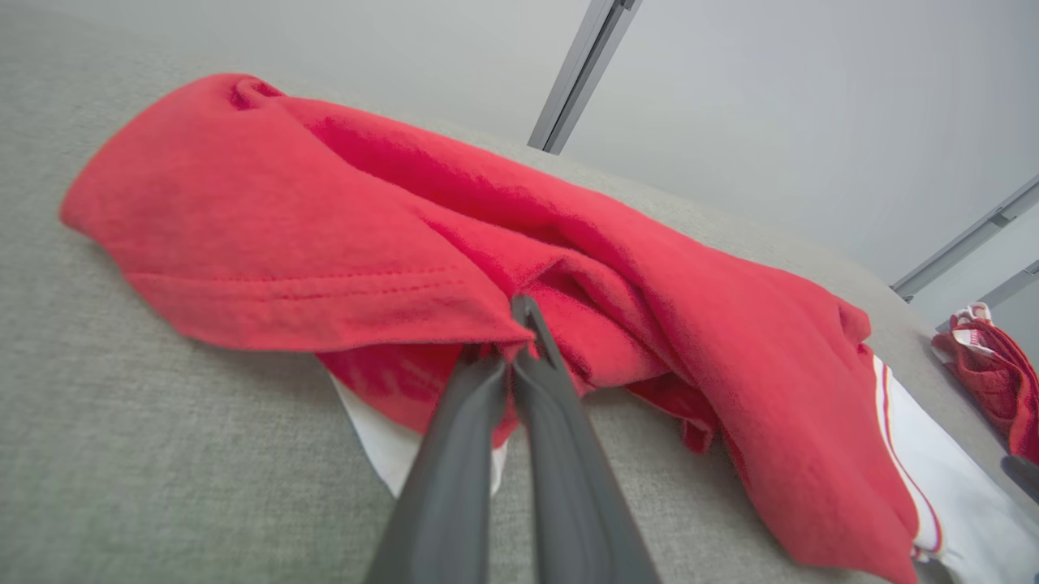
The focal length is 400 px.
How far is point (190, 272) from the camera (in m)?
0.100
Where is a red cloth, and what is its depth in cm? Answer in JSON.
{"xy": [312, 228], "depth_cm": 9.5}
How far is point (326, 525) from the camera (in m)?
0.097
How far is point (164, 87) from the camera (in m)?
0.201
